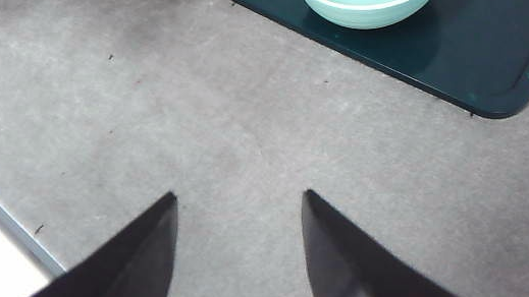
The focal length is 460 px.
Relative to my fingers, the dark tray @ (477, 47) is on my right.
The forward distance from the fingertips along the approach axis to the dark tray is 22.3 cm.
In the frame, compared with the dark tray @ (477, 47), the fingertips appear lower.
